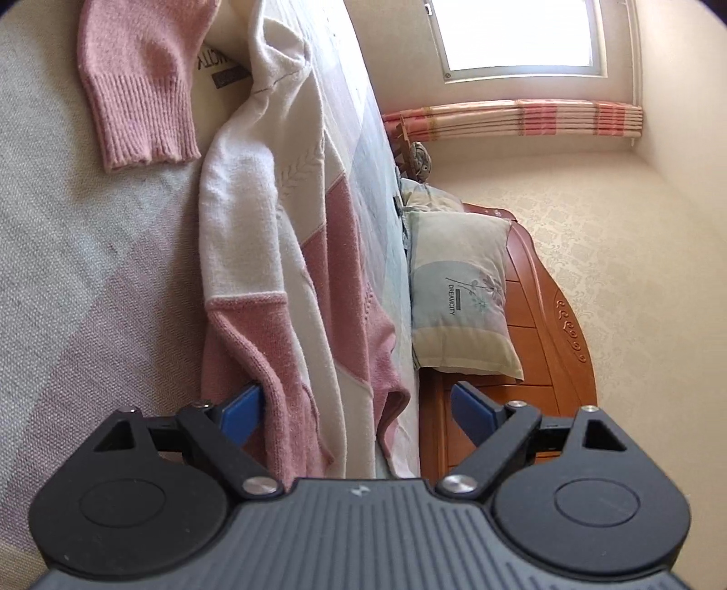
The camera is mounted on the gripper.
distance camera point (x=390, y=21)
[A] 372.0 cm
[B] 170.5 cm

B

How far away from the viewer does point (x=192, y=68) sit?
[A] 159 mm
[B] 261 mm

A

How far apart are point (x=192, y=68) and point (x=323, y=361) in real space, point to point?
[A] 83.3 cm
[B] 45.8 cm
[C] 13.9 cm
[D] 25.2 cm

D

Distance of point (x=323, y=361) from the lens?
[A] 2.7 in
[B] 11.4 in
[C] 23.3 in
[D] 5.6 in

B

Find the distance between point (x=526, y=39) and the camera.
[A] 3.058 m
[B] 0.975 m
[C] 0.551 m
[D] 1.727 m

D

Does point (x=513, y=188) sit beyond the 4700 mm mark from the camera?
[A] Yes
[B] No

B

